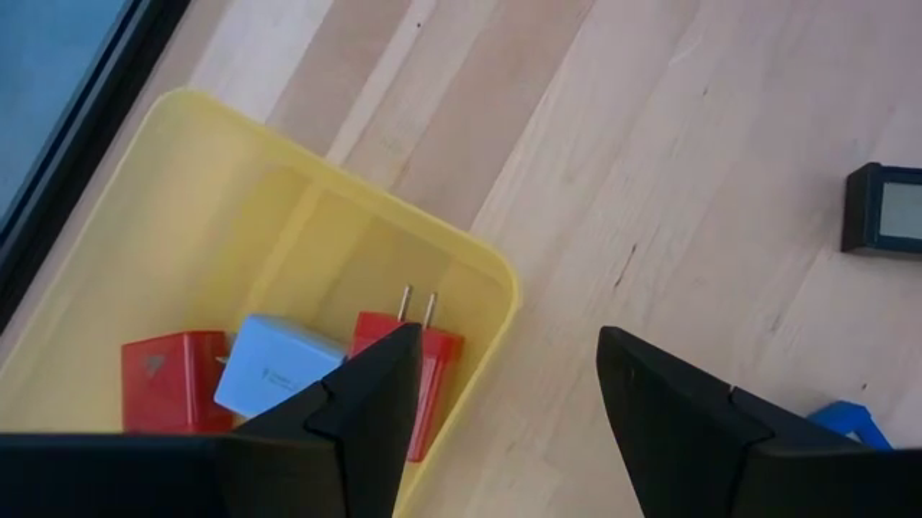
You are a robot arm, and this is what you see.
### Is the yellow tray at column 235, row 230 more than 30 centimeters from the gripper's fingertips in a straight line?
No.

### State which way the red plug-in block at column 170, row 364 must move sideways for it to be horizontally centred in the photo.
Right.

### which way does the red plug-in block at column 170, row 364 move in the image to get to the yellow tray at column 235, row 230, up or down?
Up.

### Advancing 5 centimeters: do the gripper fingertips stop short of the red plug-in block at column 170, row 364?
Yes.

